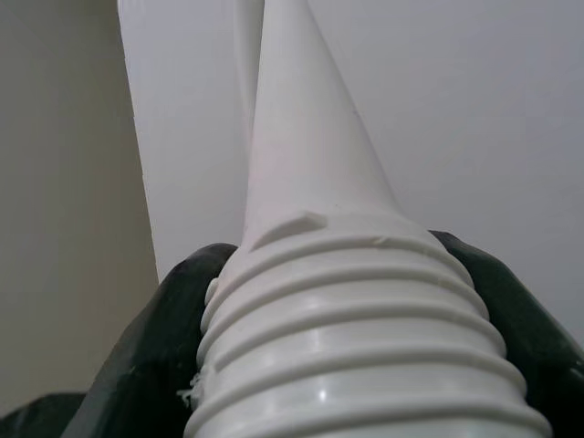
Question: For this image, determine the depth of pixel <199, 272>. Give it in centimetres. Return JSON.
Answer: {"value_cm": 7.1}

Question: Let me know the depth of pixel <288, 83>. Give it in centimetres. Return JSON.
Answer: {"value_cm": 8.7}

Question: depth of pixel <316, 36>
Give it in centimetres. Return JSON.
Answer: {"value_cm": 10.1}

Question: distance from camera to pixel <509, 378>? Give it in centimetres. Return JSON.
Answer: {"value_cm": 6.0}

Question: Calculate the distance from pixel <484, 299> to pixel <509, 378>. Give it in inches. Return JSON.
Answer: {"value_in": 0.5}

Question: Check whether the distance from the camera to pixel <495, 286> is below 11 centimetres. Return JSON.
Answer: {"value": true}

